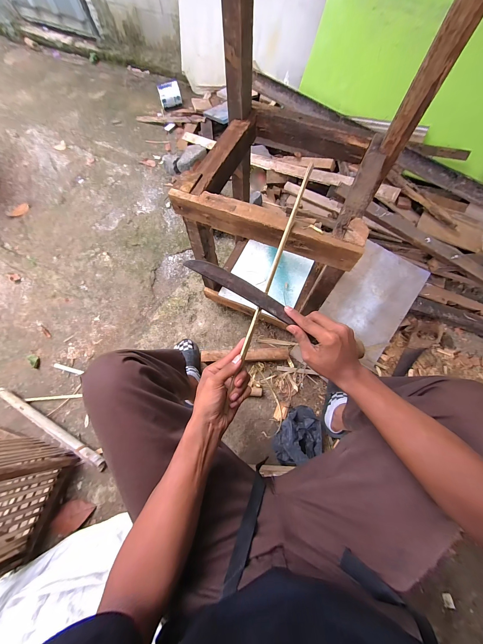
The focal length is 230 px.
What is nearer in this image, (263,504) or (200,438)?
(200,438)

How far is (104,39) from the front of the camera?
5.770 ft

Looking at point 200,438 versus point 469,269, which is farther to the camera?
point 469,269

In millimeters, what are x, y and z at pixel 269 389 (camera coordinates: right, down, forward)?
(107, 255, 862)

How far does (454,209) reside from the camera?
99.1 cm

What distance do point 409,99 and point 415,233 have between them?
570mm

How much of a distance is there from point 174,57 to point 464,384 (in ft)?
7.890

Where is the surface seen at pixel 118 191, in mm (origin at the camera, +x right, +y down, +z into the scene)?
(-695, -739, 1288)

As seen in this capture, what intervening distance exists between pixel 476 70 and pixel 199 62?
4.686ft

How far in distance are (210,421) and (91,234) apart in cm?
128.4

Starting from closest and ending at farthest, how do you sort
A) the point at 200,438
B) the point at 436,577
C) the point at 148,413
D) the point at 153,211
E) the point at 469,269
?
the point at 200,438 < the point at 148,413 < the point at 436,577 < the point at 469,269 < the point at 153,211

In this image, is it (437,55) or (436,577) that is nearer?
(437,55)

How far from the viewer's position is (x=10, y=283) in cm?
111.3

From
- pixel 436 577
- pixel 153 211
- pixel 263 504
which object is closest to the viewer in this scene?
pixel 263 504

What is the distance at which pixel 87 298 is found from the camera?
40.91 inches

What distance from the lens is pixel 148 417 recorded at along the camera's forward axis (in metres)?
0.372

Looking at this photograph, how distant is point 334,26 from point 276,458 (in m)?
1.770

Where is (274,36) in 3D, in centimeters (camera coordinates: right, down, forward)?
(17.2, -149.7, 119.0)

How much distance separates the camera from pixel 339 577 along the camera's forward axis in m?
0.351

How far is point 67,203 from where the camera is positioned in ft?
4.223

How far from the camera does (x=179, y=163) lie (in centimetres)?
123.0

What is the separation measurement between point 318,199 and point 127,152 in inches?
48.13

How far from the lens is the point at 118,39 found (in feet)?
5.589
